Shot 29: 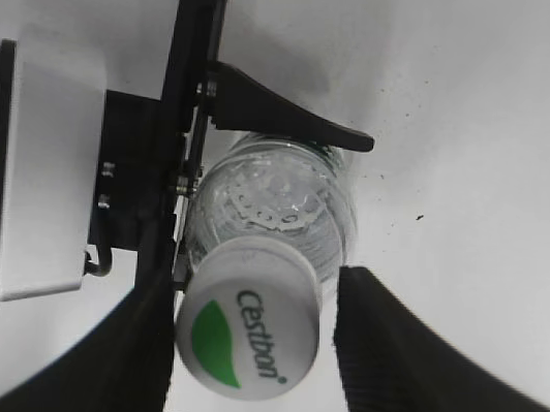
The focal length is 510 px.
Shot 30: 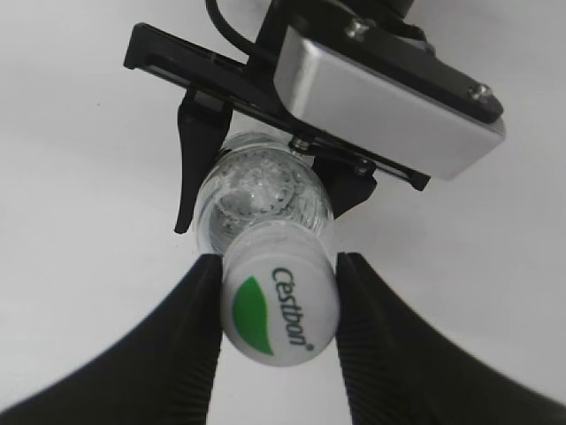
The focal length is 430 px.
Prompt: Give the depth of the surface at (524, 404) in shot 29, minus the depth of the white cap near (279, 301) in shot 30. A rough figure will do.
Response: -35 mm

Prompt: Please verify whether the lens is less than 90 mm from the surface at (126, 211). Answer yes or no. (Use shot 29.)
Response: no

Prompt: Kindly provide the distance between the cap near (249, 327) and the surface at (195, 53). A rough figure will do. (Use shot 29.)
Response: roughly 127 mm

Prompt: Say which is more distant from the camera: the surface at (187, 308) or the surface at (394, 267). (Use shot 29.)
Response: the surface at (394, 267)

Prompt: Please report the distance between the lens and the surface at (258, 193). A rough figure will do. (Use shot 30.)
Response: roughly 167 mm

